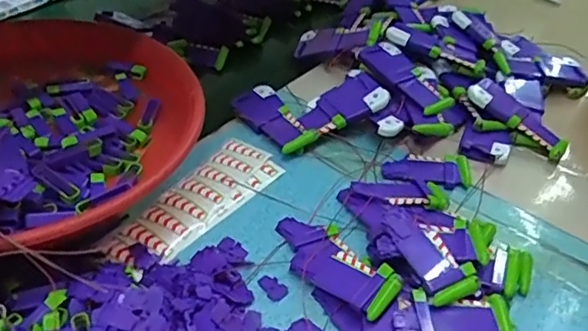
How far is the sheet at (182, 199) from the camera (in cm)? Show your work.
Endpoints: (121, 263), (263, 151)
True size ≈ 17.0 cm
Apparent size = √((263 - 121)² + (263 - 151)²) = 181 px
Focal length ≈ 580 px
Depth = focal length × true size / apparent size = 580 × 17.0 / 181 = 54.5 cm
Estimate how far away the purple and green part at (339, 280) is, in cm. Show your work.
Endpoints: (302, 246), (391, 303)
True size ≈ 8.6 cm
Apparent size = √((391 - 302)² + (303 - 246)²) = 106 px
Depth = focal length × true size / apparent size = 580 × 8.6 / 106 = 47.1 cm
